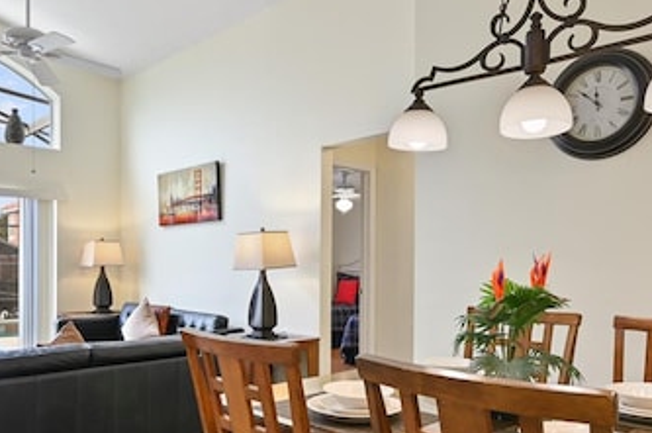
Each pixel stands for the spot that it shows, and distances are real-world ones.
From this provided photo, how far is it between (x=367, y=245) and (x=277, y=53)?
1832mm

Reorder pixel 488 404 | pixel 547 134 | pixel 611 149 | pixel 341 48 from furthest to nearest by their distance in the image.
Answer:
pixel 341 48, pixel 611 149, pixel 547 134, pixel 488 404

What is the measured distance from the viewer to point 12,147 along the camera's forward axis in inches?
242

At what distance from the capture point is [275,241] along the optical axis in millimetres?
4459

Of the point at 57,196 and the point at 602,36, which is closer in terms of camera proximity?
the point at 602,36

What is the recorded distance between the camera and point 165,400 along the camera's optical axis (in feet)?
10.8

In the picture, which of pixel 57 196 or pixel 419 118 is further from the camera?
pixel 57 196

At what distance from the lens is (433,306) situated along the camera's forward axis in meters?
3.44

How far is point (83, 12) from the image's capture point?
558 centimetres

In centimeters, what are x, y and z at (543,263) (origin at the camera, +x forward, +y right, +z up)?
(148, 54, -12)

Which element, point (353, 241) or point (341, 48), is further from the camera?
point (353, 241)

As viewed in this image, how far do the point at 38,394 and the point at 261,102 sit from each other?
3120mm

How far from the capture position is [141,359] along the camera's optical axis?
3.19m

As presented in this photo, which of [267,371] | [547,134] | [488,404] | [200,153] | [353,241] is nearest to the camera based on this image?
[488,404]

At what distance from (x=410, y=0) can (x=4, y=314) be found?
5263 millimetres

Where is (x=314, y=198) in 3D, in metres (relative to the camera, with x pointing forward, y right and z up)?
(4.59, -0.10, 0.12)

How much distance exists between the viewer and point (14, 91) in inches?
253

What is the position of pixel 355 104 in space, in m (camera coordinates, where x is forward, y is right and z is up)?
(4.33, 0.20, 0.78)

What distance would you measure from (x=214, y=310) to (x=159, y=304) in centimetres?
96

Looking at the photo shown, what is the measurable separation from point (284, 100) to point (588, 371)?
3.11 m

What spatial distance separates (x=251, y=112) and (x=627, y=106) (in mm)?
3235

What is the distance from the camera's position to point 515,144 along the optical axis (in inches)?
123

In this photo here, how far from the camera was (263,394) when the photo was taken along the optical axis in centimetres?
137
